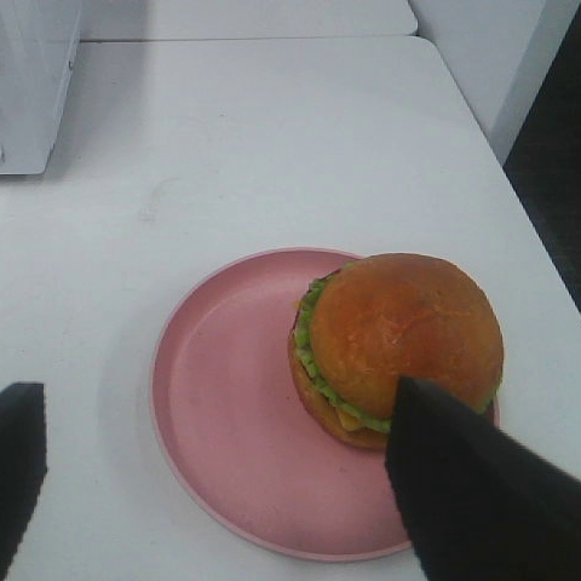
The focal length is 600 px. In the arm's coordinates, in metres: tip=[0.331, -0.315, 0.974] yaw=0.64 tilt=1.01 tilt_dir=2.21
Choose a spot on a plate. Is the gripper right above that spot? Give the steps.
Plate: at (230, 424)
Spot straight below the gripper: below the image
Error right in the image ≈ 0.014 m
Error up in the image ≈ 0.101 m
Image right, in the arm's axes = (cos(yaw), sin(yaw)) = (cos(0.64), sin(0.64)) = (0.802, 0.597)
Image up, in the arm's axes = (-sin(yaw), cos(yaw)) = (-0.597, 0.802)
Move = error right · image right + error up · image up = 0.014 · (0.802, 0.597) + 0.101 · (-0.597, 0.802) = (-0.049, 0.089) m
Target = tip + move = (0.331, -0.315) + (-0.049, 0.089) = (0.282, -0.226) m
Length of the move = √((-0.049)² + 0.089²) = 0.102 m
Lined up (within 0.02 m)? 0.102 ≥ 0.02, so no
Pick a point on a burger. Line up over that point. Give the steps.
Burger: at (393, 328)
Spot straight below the gripper: below the image
Error right in the image ≈ 0.095 m
Error up in the image ≈ 0.114 m
Image right, in the arm's axes = (cos(yaw), sin(yaw)) = (cos(0.64), sin(0.64)) = (0.802, 0.597)
Image up, in the arm's axes = (-sin(yaw), cos(yaw)) = (-0.597, 0.802)
Move = error right · image right + error up · image up = 0.095 · (0.802, 0.597) + 0.114 · (-0.597, 0.802) = (0.008, 0.148) m
Target = tip + move = (0.331, -0.315) + (0.008, 0.148) = (0.339, -0.167) m
Length of the move = √(0.008² + 0.148²) = 0.148 m
Already lined up (within 0.02 m)? 0.148 ≥ 0.02, so no
